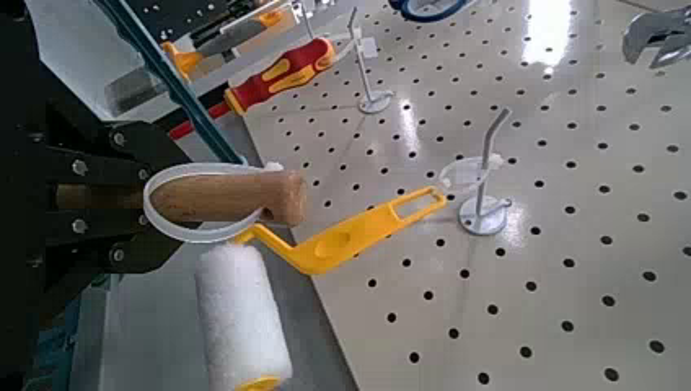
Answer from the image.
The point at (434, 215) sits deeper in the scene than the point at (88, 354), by 7.9 cm.
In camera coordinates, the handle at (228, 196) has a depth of 10.6 cm.
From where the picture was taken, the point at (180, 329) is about 31.2 cm away.
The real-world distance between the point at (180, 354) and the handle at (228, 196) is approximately 25.8 cm.
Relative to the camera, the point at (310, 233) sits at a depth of 29.9 cm.
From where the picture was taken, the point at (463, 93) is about 34.0 cm away.
